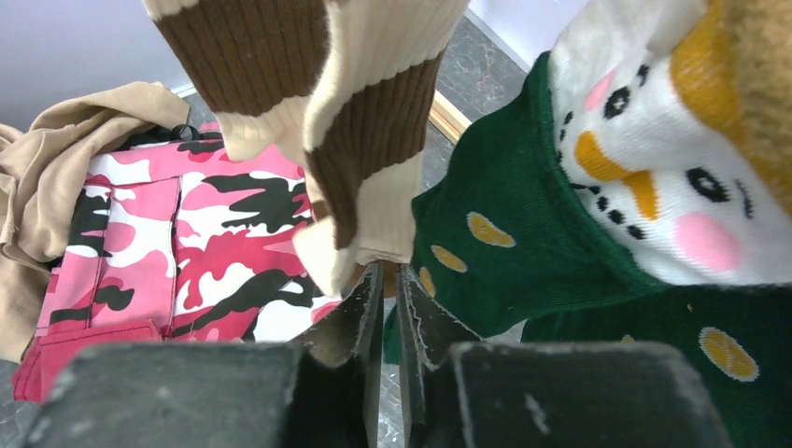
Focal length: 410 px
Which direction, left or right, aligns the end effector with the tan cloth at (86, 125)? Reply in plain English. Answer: Going by the photo, left.
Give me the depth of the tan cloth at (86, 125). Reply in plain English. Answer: Around 42.4 cm.
